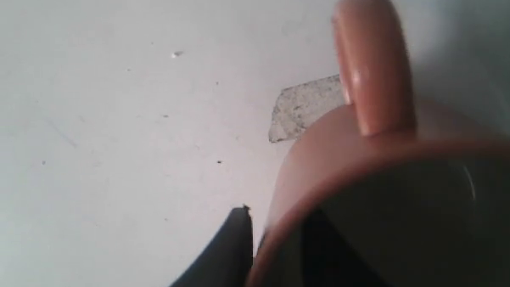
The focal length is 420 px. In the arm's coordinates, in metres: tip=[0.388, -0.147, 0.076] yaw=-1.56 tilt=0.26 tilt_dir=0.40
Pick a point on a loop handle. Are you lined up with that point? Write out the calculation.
Loop handle: at (373, 61)
Going straight down, the gripper lands at: (284, 198)
Error right in the image ≈ 0.022 m
Error up in the image ≈ 0.049 m
Image right, in the arm's axes = (cos(yaw), sin(yaw)) = (cos(-1.56), sin(-1.56)) = (0.011, -1.000)
Image up, in the arm's axes = (-sin(yaw), cos(yaw)) = (1.000, 0.011)
Move = error right · image right + error up · image up = 0.022 · (0.011, -1.000) + 0.049 · (1.000, 0.011) = (0.049, -0.021) m
Target = tip + move = (0.388, -0.147) + (0.049, -0.021) = (0.437, -0.168) m
Length of the move = √(0.049² + (-0.021)²) = 0.053 m
Lined up (within 0.02 m)? 0.053 ≥ 0.02, so no
